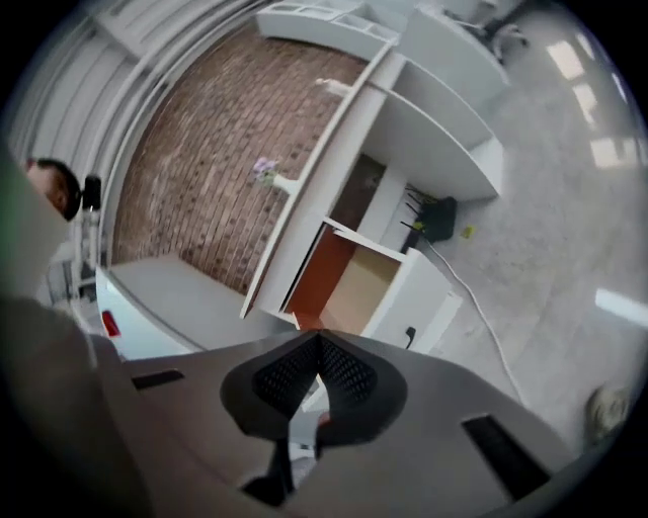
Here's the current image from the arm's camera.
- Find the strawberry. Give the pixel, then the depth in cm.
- I'd need a view that shows the strawberry, and this one doesn't.
